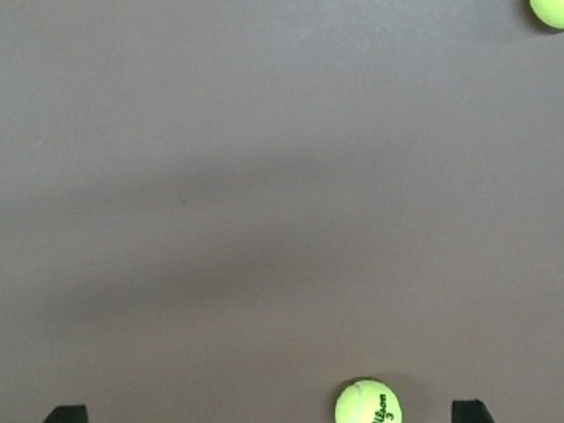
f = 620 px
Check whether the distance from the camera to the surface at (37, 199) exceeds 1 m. no
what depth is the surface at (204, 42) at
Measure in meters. 0.597 m
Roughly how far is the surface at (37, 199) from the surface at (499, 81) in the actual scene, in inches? 19.0 in
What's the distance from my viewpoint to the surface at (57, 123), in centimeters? 62.4 cm
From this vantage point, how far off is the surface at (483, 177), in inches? 24.1 in
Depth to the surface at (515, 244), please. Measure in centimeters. 62.6 cm
